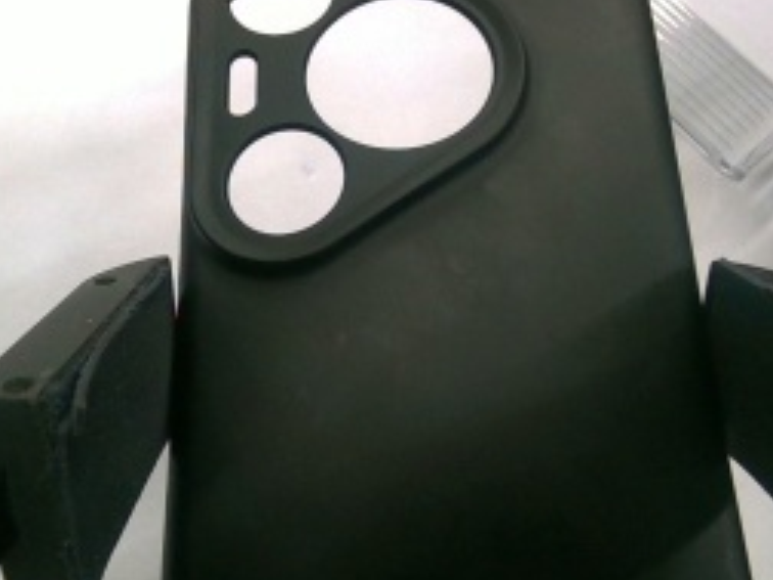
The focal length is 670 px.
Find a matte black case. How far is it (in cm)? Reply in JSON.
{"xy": [452, 495], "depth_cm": 8.4}
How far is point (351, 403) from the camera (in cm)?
8.7
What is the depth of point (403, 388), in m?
0.09
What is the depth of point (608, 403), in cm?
8.6
